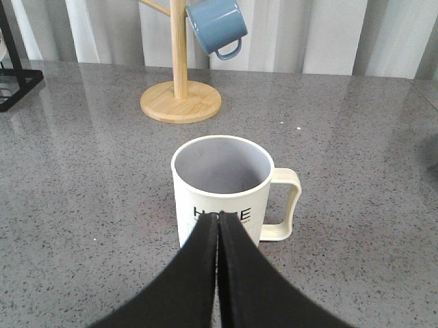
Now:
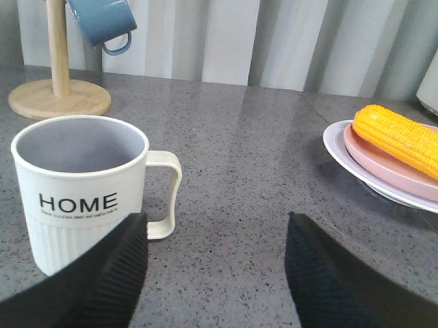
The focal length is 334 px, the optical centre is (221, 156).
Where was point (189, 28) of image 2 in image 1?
[293, 21]
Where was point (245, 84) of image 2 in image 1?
[349, 73]
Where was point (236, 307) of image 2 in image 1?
[350, 310]
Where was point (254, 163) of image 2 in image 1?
[362, 166]
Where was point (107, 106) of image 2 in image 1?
[219, 107]
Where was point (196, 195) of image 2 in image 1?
[306, 198]
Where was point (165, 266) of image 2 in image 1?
[283, 265]
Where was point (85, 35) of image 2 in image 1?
[202, 45]
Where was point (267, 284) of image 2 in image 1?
[378, 292]
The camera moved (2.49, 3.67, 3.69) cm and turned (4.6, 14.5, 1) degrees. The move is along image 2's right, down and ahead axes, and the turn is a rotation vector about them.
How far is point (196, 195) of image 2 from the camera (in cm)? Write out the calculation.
In image 1: (306, 198)
Lens distortion: small
Corrected for the turn = (306, 198) rotated by (-4.6, -14.5, -1) degrees = (221, 223)
Parallax in y = 223 − 195 = 28 px
Pixels from centre = 223 − 156 = 67 px
Depth = (focal length × move down − pixels from centre × move ahead) ÷ parallax = (334 × 3.67 − 67 × 3.69) ÷ 28 = (1225.78 − 247.23) ÷ 28 = 978.55 ÷ 28 = 34.9 cm
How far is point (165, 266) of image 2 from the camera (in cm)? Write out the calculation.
In image 1: (283, 265)
Lens distortion: small
Corrected for the turn = (283, 265) rotated by (-4.6, -14.5, -1) degrees = (200, 293)
Parallax in x = 200 − 165 = 35 px
Pixels from centre = 200 − 221 = -21 px
Depth = (focal length × move right − pixels from centre × move ahead) ÷ parallax = (334 × 2.49 − (-21) × 3.69) ÷ 35 = (831.66 − (-77.49)) ÷ 35 = 909.15 ÷ 35 = 26.0 cm
